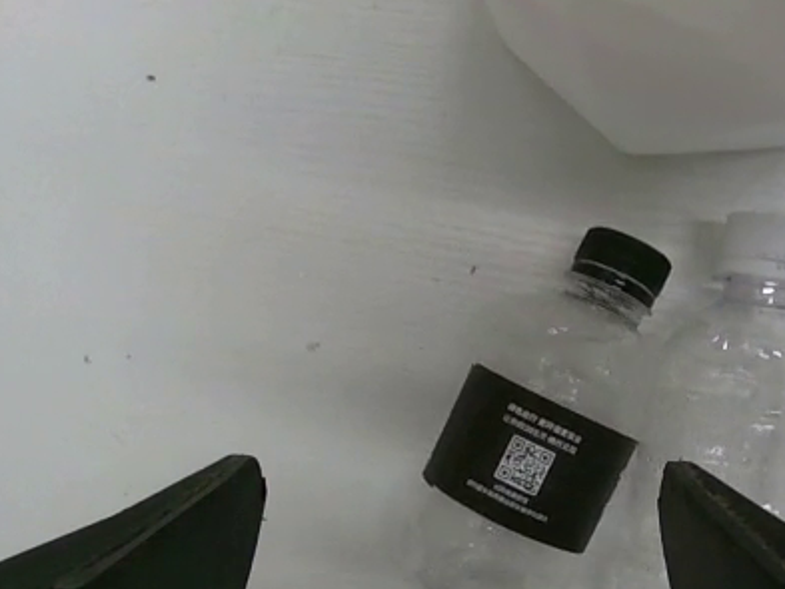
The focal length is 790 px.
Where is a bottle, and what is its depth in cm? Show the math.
Location: (536, 442)
Endpoints: (461, 391), (629, 455)
Size in pixels = sqrt((629 - 461)^2 + (455 - 391)^2) = 180 px
Actual size: about 5.9 cm
Distance = focal length * actual size / size in pixels = 790 * 5.9 / 180 = 25.9 cm
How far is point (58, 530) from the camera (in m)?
0.321
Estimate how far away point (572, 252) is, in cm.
29.4
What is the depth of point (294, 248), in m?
0.301
